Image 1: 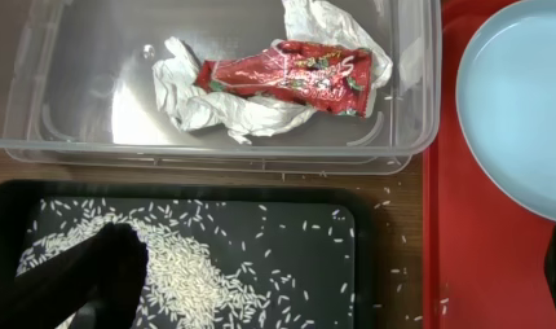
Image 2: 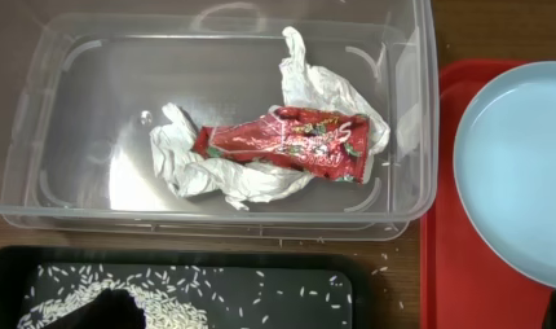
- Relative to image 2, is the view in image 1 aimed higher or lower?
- lower
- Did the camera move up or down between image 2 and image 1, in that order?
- down
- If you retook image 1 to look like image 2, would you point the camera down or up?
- up
